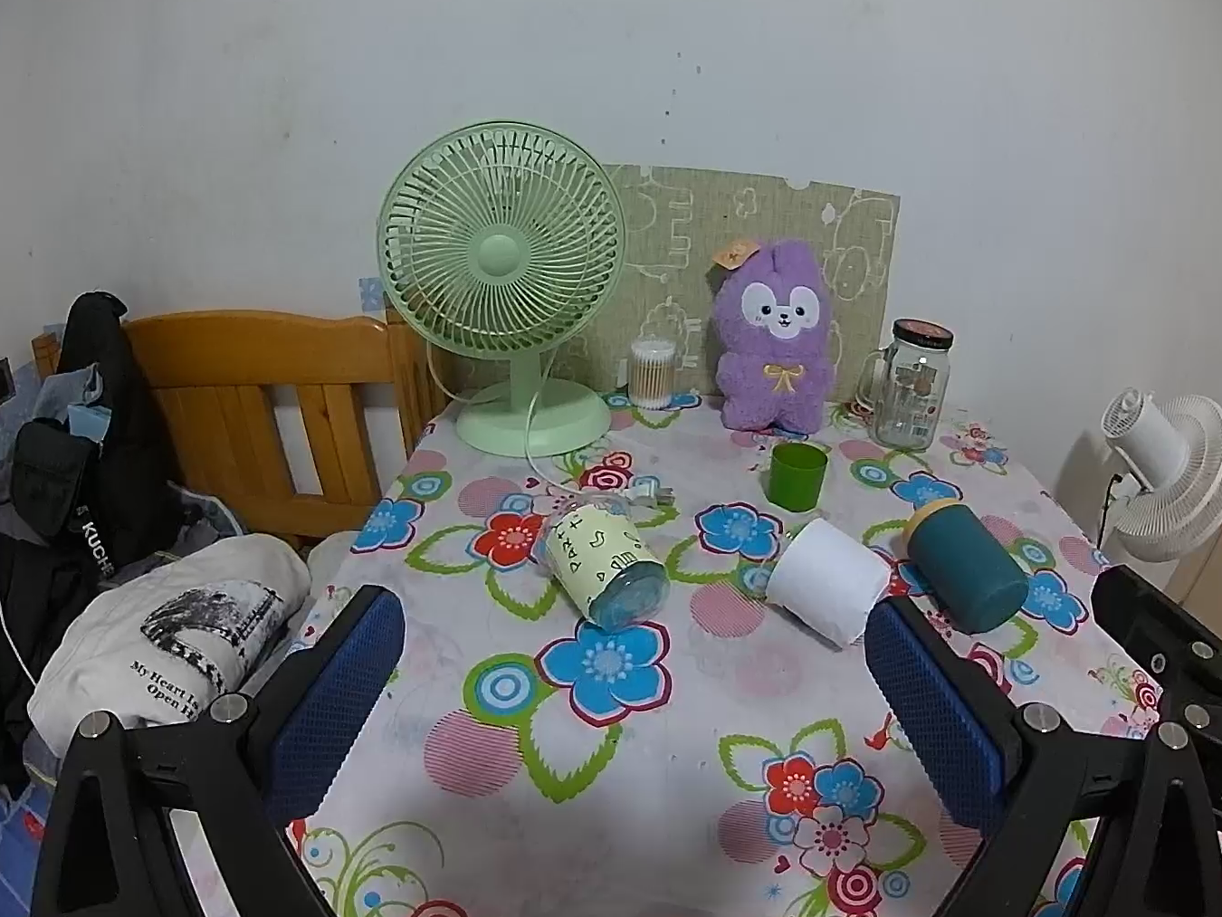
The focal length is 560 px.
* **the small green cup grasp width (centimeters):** 5.1
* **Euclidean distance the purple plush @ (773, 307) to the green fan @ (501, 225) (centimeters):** 31.5
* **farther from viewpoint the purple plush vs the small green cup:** purple plush
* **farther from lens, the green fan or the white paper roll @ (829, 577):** green fan
